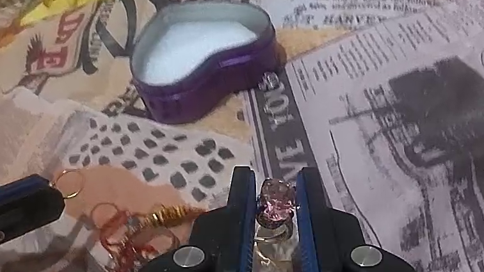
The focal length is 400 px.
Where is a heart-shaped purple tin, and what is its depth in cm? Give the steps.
Position in the image: (186, 54)
Edges: (135, 86), (269, 19)
Span in pixels = sqrt((269 - 135)^2 + (86 - 19)^2) = 150 px
Actual span: about 10.1 cm
Depth = focal length * actual span / span in pixels = 400 * 10.1 / 150 = 26.9 cm
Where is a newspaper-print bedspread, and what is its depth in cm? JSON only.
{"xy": [471, 97], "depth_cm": 21.0}
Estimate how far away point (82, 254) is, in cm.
18.0
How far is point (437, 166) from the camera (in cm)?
18.3
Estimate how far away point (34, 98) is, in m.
0.324
